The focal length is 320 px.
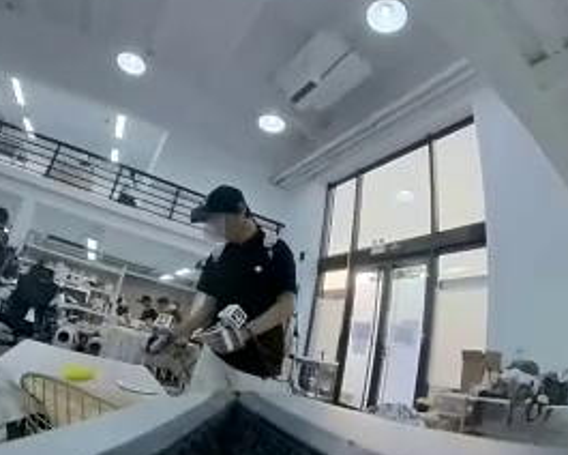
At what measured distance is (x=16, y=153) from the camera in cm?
497.6

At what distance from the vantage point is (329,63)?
4.732m

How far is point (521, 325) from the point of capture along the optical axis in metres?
2.945

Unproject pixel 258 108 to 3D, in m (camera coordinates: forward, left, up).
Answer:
(6.530, 0.494, 2.481)

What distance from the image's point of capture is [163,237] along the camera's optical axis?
19.171ft

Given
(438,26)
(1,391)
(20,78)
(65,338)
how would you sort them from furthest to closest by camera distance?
(20,78) → (65,338) → (438,26) → (1,391)

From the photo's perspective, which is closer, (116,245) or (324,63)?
(324,63)

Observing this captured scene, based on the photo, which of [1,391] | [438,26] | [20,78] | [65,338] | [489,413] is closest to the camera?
[1,391]

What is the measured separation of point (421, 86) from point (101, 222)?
5746 mm

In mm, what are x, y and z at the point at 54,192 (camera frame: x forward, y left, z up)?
(4852, 4025, 660)

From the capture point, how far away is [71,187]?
499.3 cm

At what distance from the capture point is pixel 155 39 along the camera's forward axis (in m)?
5.231

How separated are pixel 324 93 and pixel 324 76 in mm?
364

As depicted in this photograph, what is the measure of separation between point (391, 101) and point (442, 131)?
0.961 meters

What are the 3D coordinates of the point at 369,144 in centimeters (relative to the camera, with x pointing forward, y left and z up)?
(585.9, -157.7, 149.8)

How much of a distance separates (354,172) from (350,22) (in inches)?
112.93

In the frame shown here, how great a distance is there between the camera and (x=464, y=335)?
3792 mm

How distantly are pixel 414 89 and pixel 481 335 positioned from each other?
140.20 inches

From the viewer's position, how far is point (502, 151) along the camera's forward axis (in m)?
3.706

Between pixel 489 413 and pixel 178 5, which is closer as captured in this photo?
pixel 489 413

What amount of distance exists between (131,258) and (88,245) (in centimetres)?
94.1

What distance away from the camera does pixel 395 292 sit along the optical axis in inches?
192.60

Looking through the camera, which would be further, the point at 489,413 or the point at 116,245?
the point at 116,245
